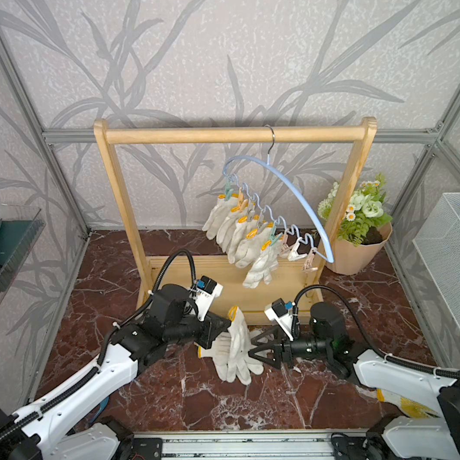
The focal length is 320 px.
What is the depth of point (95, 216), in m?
1.228
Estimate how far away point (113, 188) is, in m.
0.694
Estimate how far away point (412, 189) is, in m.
1.095
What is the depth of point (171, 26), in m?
0.768
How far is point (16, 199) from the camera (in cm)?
88.1
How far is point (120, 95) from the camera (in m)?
0.888
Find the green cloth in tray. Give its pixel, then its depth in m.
(2, 247), 0.738 m
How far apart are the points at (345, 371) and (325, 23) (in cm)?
80.2
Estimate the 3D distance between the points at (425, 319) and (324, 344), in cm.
56.5
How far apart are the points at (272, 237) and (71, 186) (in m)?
0.755
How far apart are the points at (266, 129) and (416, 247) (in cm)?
59.5
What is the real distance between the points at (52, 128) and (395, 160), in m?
1.086
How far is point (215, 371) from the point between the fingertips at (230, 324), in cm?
19.6
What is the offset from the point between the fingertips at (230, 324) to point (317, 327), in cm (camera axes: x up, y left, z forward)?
1.2, -18.5, -8.0
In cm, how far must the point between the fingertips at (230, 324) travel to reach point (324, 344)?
21.6
